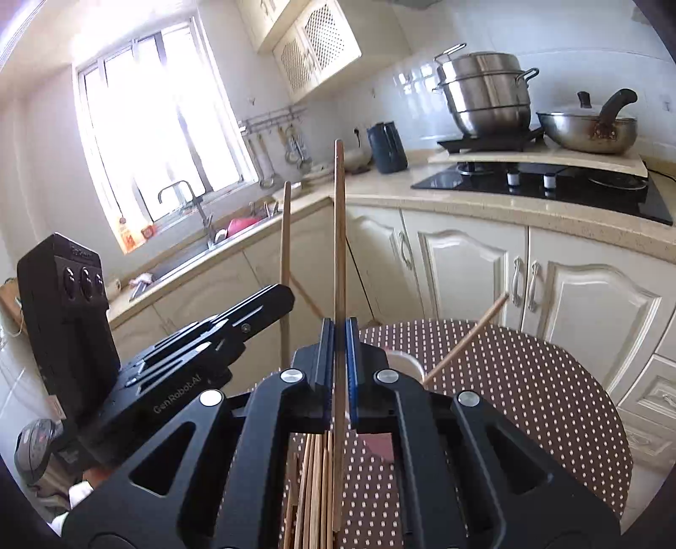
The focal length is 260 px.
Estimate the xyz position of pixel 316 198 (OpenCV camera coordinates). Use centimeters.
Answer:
(-9.9, -27.5, 112.6)

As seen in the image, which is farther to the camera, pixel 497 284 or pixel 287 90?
pixel 287 90

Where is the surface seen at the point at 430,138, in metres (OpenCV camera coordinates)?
(0.465, -0.626, 1.173)

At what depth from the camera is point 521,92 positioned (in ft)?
1.539

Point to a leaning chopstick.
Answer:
[464,340]

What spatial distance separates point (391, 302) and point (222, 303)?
723 millimetres

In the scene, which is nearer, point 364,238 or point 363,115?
point 364,238

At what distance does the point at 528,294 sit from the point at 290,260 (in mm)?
862

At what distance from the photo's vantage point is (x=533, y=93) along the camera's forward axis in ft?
1.954

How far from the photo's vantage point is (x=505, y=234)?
0.496m

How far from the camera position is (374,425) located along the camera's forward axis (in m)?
0.065

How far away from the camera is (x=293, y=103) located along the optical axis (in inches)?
56.20

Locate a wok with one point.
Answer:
(587, 126)

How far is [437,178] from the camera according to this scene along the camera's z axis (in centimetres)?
77.1

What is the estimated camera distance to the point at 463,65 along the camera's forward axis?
0.504m

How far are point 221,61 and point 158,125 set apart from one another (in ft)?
1.804

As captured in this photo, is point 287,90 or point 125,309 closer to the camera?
point 125,309

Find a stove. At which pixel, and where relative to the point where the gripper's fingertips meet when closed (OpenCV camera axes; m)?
(549, 186), offset (0.468, -0.204, 0.295)

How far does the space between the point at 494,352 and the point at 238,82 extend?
68.57 inches

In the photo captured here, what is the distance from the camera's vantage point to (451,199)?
0.592 metres
